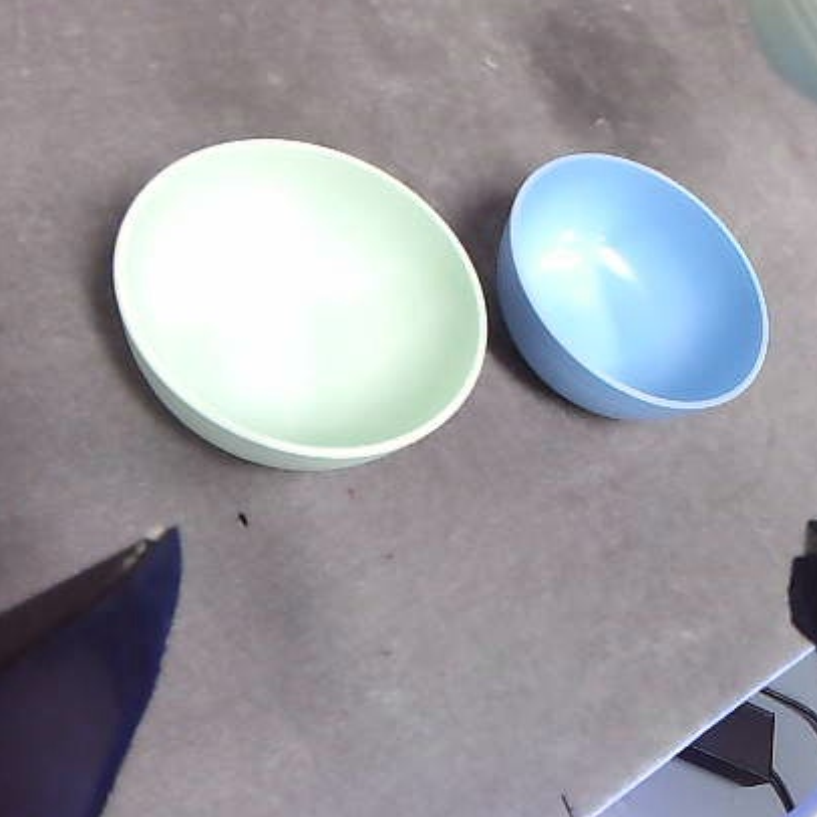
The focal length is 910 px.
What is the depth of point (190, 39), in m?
0.442
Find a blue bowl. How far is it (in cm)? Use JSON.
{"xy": [630, 294], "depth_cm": 47.2}
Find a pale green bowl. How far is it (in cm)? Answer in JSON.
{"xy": [300, 298], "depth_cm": 38.5}
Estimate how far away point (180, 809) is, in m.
0.287
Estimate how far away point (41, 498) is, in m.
0.314
